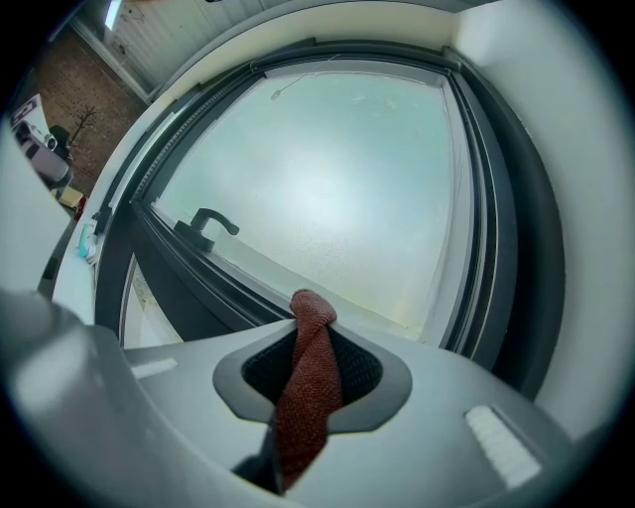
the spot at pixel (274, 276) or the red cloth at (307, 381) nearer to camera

Of the spot at pixel (274, 276) and the red cloth at (307, 381), nearest the camera position is the red cloth at (307, 381).

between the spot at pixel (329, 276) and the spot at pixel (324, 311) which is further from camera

Measured from the camera, the farther of the spot at pixel (329, 276) and the spot at pixel (324, 311) is the spot at pixel (329, 276).

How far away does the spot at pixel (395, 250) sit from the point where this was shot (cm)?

By my estimate, the spot at pixel (395, 250) is 18.2 centimetres from the camera.

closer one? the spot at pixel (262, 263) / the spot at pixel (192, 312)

Between the spot at pixel (262, 263) and the spot at pixel (192, 312), the one closer to the camera is the spot at pixel (192, 312).

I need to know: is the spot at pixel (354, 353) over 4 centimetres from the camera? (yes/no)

Yes

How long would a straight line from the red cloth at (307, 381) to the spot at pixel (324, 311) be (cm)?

Measured in 3D, the distance from the red cloth at (307, 381) to the spot at pixel (324, 311) is 4.6 centimetres.

